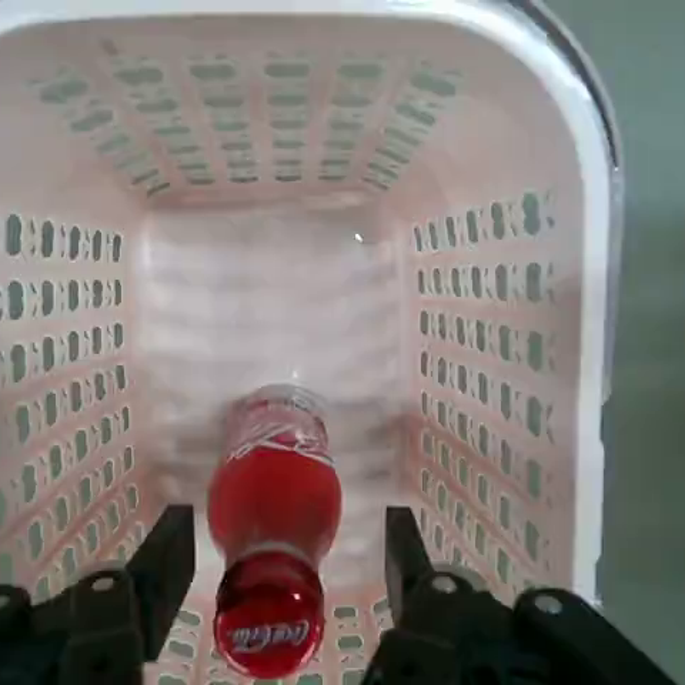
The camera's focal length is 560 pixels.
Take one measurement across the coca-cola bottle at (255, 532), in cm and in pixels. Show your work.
Real size ≈ 4.5 cm
Endpoints: (210, 532), (336, 532)
Size in the image = 336 - 210 = 126 px
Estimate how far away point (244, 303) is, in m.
0.304
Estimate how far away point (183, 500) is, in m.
0.319
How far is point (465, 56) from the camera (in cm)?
14.5
